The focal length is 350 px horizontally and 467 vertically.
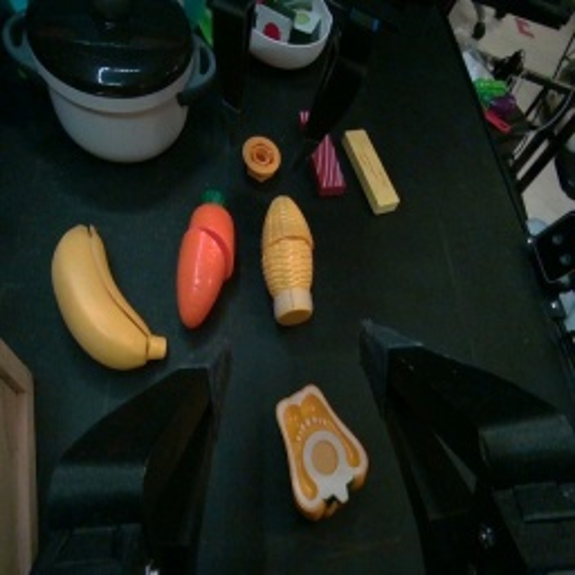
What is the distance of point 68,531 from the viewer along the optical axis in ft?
0.224

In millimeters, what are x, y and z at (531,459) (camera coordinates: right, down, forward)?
(50, 26, 71)

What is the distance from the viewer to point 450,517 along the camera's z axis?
0.100 meters

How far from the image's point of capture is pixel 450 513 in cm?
10.1

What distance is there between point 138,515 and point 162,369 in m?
0.156

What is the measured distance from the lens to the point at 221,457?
8.12 inches

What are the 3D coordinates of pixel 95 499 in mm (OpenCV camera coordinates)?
(-38, 31, 68)

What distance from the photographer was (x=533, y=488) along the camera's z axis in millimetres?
72

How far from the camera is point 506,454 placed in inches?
2.81

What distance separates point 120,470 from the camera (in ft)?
0.230

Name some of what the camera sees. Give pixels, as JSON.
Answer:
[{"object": "white pot", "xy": [113, 111]}]

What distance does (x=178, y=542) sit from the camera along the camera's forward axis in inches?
3.86

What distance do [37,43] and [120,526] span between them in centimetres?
23.1
